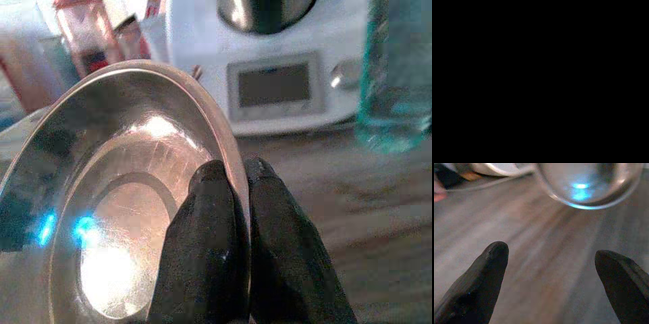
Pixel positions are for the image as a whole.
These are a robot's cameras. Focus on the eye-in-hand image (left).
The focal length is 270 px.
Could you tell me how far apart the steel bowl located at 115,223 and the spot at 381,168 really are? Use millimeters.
I get 235 millimeters.

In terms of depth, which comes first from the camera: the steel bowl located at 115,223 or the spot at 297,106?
The steel bowl located at 115,223 is the nearer one.

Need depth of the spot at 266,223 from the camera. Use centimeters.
Looks like 6.3 centimeters.

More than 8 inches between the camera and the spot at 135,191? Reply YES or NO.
NO

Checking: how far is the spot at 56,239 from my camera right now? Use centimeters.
Maybe 16.9 centimeters.

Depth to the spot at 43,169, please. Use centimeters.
It's about 16.2 centimeters away.

